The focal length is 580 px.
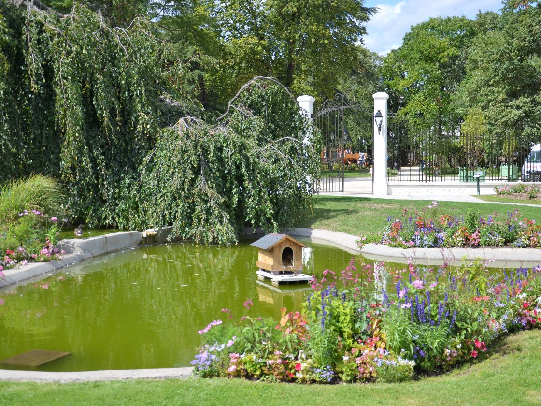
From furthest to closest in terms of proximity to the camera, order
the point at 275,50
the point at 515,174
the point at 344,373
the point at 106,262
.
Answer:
1. the point at 275,50
2. the point at 515,174
3. the point at 106,262
4. the point at 344,373

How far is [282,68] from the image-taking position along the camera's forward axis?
32.7 meters

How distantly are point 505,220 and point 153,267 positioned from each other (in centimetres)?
741

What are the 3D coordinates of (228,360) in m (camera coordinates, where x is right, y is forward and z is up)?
(-0.37, 5.07, -1.39)

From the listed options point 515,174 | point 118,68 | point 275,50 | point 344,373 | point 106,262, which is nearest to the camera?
point 344,373

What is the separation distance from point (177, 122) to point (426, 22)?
150ft

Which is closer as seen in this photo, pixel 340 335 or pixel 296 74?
pixel 340 335

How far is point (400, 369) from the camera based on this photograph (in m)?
4.84

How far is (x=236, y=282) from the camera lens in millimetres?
9324

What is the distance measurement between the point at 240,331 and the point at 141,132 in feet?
28.8

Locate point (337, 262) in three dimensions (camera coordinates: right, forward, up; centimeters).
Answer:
(127, 1081, -112)

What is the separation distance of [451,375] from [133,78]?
10.0 m

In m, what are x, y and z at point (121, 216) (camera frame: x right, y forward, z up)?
(-3.27, 12.70, -0.29)

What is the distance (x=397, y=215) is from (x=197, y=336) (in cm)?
890

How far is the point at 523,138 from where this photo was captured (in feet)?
76.1

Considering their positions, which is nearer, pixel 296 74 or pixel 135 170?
pixel 135 170

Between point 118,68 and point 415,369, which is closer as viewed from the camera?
point 415,369

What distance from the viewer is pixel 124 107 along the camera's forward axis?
1324cm

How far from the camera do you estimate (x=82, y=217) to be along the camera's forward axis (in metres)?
13.3

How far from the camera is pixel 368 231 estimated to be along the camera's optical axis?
12.9 metres

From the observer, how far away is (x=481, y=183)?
21.8 m

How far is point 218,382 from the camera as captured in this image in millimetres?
4802

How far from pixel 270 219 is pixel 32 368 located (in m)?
8.21
